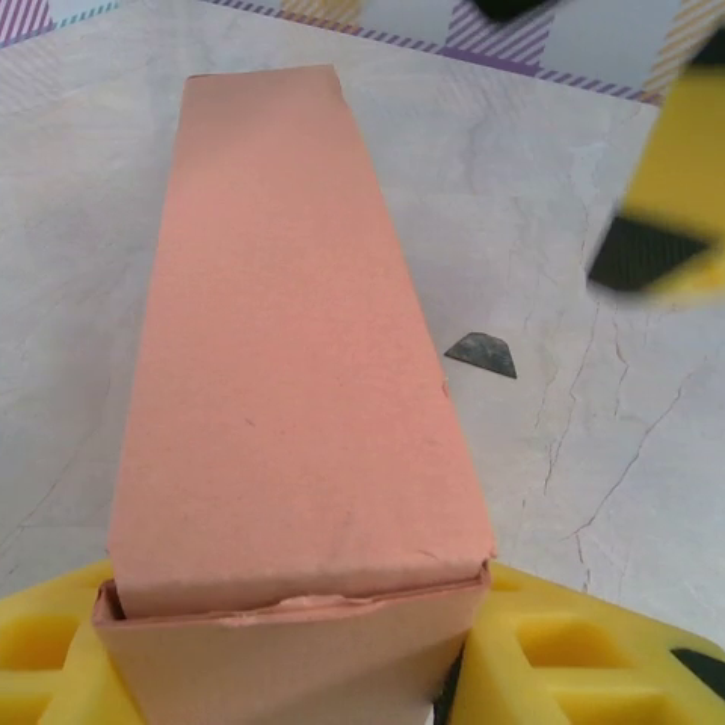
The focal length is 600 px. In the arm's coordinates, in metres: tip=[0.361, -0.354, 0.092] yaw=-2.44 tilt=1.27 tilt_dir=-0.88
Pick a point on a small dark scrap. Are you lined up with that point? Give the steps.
Small dark scrap: pixel (481, 357)
Going straight down, the gripper lands at: (300, 588)
Offset right in the picture ~ 0.078 m
Offset up in the picture ~ 0.132 m
Picture right, in the arm's axes = (cos(yaw), sin(yaw)) = (cos(-2.44), sin(-2.44)) = (-0.764, -0.645)
Picture up, in the arm's axes = (-sin(yaw), cos(yaw)) = (0.645, -0.764)
Move = offset right * picture right + offset up * picture up = 0.078 * (-0.764, -0.645) + 0.132 * (0.645, -0.764) = (0.026, -0.151) m
Goal = tip + move = (0.361, -0.354) + (0.026, -0.151) = (0.387, -0.505) m
Length of the move = sqrt(0.026**2 + (-0.151)**2) = 0.153 m
Lined up (within 0.02 m)? 0.153 >= 0.02, so no
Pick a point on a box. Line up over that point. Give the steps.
Box: pixel (289, 378)
Going straight down, the gripper lands at: (300, 588)
Offset right in the picture ~ -0.002 m
Offset up in the picture ~ 0.011 m
Picture right, in the arm's axes = (cos(yaw), sin(yaw)) = (cos(-2.44), sin(-2.44)) = (-0.764, -0.645)
Picture up, in the arm's axes = (-sin(yaw), cos(yaw)) = (0.645, -0.764)
Move = offset right * picture right + offset up * picture up = -0.002 * (-0.764, -0.645) + 0.011 * (0.645, -0.764) = (0.009, -0.007) m
Goal = tip + move = (0.361, -0.354) + (0.009, -0.007) = (0.370, -0.361) m
Length of the move = sqrt(0.009**2 + (-0.007)**2) = 0.011 m
Already lined up (within 0.02 m)? 0.011 < 0.02, so yes
